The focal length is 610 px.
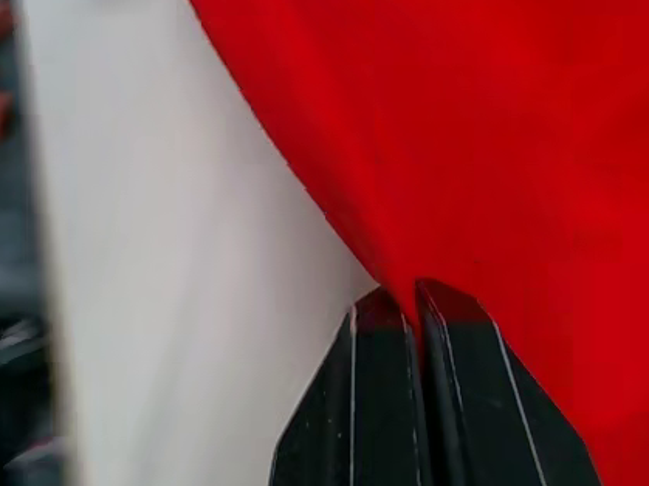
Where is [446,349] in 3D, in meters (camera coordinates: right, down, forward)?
(0.014, 0.012, 0.070)

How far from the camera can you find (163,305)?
9.15 inches

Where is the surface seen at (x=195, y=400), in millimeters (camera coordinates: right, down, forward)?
(-43, 54, 212)

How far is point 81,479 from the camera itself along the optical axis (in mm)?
210

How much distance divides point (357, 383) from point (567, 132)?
0.527 ft

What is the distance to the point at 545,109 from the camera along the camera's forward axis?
20.3cm

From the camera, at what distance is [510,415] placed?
0.062 metres

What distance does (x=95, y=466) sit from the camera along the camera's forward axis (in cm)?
21.1

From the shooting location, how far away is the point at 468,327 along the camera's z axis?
74mm

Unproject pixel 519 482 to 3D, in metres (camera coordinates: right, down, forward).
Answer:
(0.019, 0.023, 0.057)

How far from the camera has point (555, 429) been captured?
2.40 inches

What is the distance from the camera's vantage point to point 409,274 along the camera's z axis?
0.299 feet

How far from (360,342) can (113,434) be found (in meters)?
0.171

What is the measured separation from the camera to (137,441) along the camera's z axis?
0.212m
